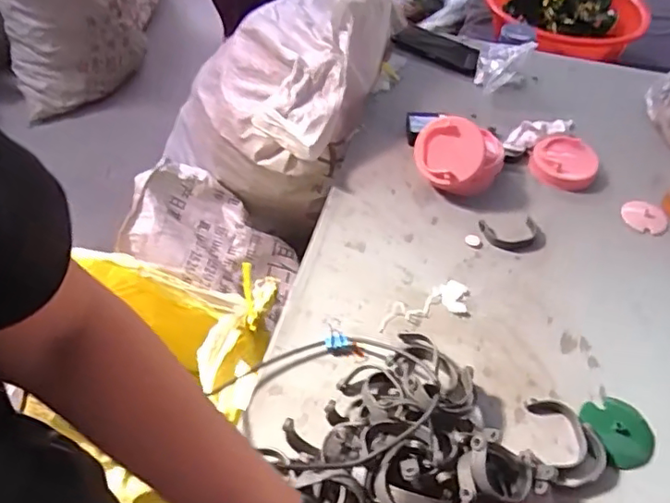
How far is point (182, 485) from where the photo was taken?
0.347m

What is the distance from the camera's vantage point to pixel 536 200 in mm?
839

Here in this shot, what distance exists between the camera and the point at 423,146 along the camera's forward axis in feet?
2.763

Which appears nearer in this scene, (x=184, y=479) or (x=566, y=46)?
(x=184, y=479)

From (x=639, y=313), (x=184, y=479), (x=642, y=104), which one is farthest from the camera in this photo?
(x=642, y=104)

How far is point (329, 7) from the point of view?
3.540ft

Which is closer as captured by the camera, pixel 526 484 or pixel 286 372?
pixel 526 484

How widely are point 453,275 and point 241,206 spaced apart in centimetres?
58.6

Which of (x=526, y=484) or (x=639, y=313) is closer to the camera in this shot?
(x=526, y=484)

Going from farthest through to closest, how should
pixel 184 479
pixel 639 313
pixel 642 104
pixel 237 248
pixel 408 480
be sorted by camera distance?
pixel 237 248 → pixel 642 104 → pixel 639 313 → pixel 408 480 → pixel 184 479

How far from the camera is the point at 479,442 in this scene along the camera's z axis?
533 mm

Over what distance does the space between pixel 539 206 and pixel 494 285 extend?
0.525 ft

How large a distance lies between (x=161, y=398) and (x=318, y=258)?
421 millimetres

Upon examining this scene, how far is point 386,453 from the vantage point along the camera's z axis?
538mm

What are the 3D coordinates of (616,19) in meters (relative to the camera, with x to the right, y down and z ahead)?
(0.683, -0.560, 1.412)

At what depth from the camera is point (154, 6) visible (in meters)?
2.554

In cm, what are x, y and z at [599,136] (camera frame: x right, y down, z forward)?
(44.3, -19.2, 97.2)

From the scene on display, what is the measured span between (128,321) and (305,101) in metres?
0.572

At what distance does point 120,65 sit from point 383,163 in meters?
1.509

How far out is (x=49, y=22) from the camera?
1.976m

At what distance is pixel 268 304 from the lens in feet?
2.629

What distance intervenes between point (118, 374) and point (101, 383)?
0.41 inches

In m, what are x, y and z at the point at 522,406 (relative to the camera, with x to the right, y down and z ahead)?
(0.205, 0.169, 0.627)
